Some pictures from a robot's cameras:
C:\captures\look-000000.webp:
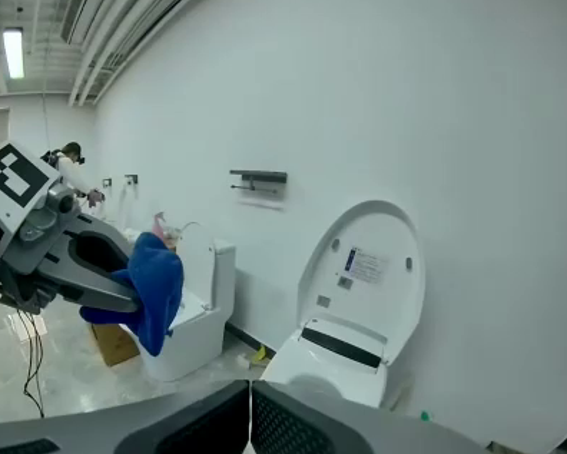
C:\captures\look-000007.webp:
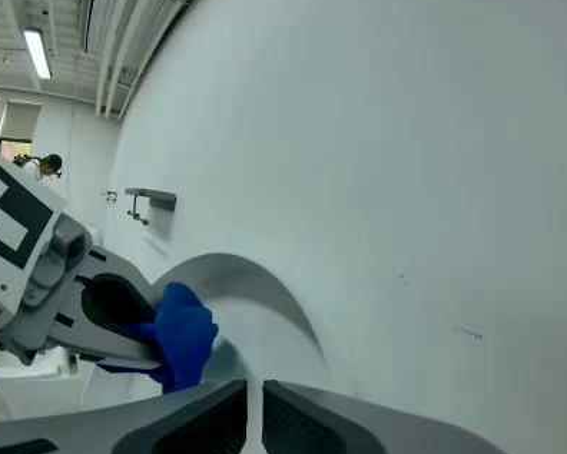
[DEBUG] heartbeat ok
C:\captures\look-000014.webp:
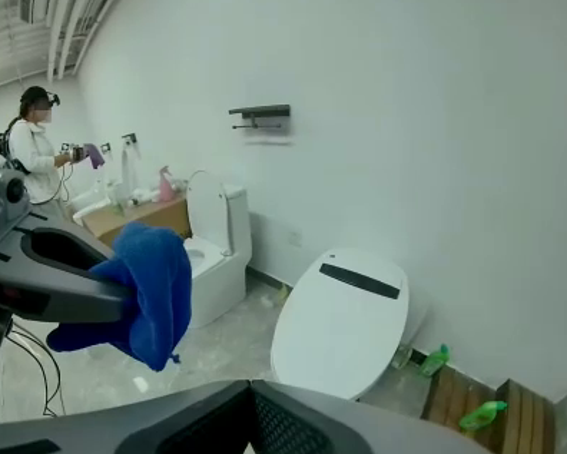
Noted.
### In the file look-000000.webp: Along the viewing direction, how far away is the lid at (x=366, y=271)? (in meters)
around 0.76 m

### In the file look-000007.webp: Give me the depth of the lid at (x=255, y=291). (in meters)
around 0.20 m

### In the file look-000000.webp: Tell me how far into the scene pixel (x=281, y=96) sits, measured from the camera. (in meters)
around 1.02 m

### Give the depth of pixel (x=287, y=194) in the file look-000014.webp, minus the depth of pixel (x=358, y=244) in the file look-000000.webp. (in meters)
0.40 m

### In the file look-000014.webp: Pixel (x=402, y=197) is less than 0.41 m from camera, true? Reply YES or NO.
NO

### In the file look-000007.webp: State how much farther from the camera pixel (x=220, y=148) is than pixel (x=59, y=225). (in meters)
around 0.33 m

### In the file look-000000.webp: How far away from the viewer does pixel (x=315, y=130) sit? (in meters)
around 0.94 m

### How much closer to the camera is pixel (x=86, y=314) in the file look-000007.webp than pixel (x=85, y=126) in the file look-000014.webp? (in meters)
2.52 m

